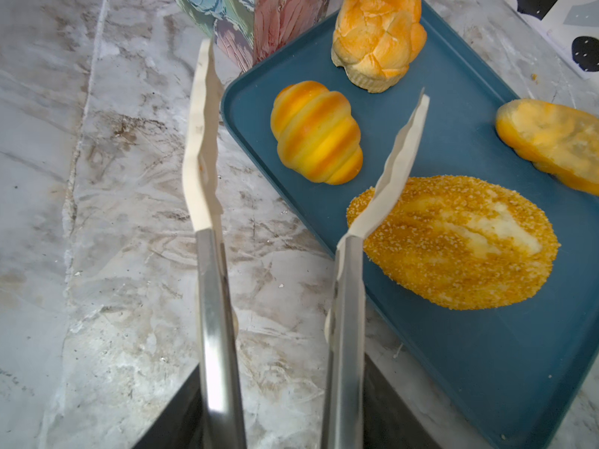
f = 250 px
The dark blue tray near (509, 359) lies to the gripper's right.
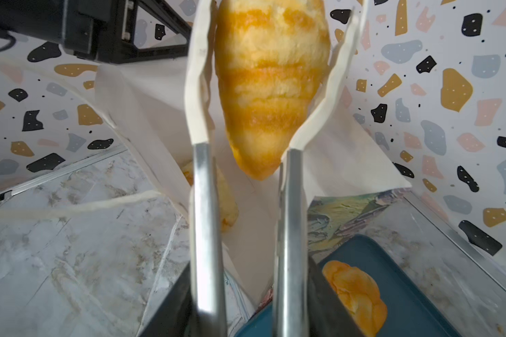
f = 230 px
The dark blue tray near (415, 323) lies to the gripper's right.
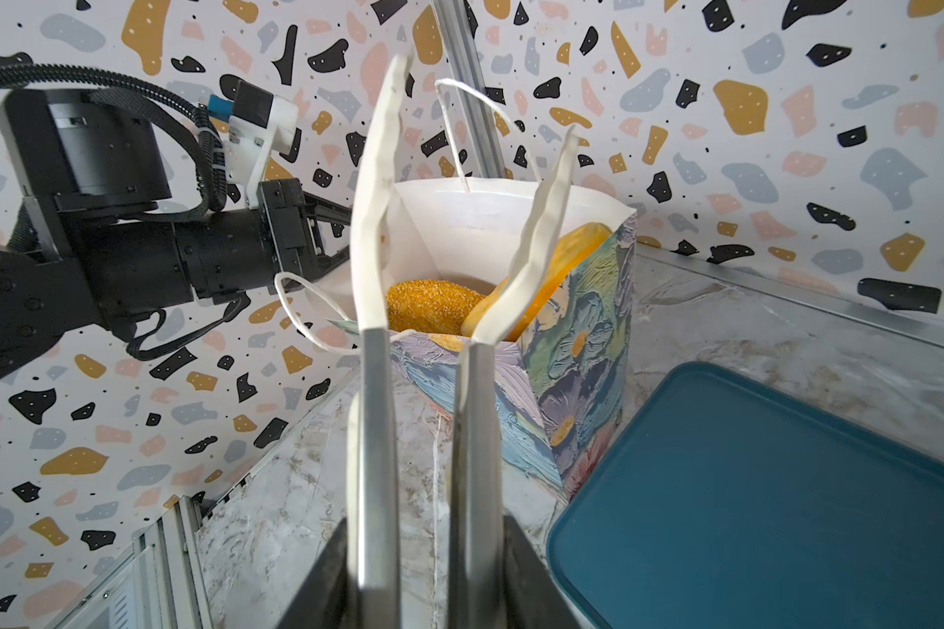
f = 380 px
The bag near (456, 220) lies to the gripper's right.
